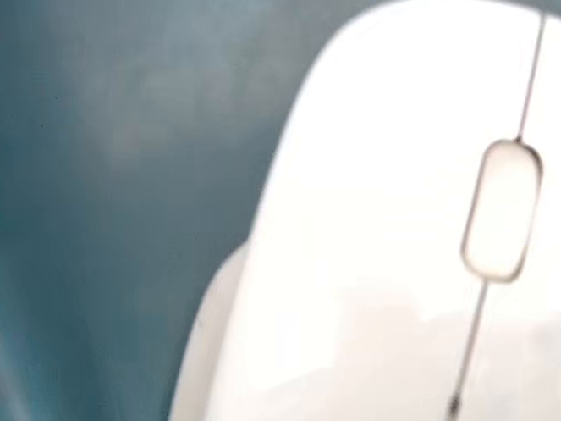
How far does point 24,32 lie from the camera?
0.312 ft

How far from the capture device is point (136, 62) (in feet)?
0.302

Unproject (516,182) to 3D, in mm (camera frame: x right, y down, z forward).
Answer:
(28, -3, 63)

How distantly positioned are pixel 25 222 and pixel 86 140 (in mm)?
17

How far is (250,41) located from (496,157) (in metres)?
0.042

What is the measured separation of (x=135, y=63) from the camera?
0.092m

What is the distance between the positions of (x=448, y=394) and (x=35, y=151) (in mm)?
74

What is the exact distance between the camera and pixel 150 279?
9.8cm

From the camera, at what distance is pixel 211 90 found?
9.0cm

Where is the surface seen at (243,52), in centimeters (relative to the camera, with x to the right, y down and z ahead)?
(-0.5, -2.3, 8.8)

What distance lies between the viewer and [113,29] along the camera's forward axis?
9.2 cm

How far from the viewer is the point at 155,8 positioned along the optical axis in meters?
0.090

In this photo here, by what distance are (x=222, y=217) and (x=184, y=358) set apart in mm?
24

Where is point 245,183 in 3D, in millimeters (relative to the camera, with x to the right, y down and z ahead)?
(-5, -4, 91)

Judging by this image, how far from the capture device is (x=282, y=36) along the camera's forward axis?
0.086 metres

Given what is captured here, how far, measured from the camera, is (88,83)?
0.094 m
